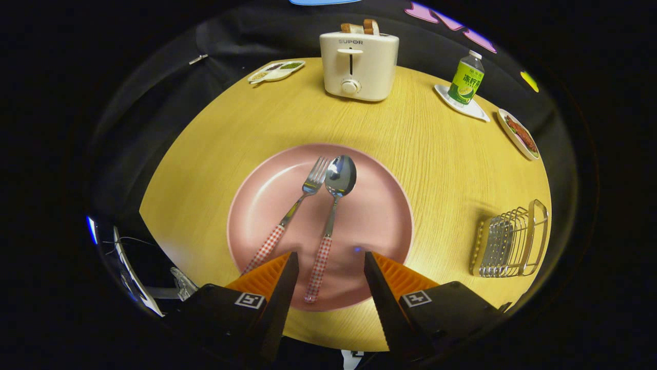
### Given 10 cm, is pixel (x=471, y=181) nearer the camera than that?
no

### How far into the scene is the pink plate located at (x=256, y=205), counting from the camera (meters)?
approx. 0.192 m

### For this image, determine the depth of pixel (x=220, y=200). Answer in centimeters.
approx. 20.8 cm

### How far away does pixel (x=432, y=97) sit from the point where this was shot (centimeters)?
approx. 29.1 cm

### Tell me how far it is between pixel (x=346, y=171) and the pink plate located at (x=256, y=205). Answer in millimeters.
approx. 120 mm

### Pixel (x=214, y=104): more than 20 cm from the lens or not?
yes

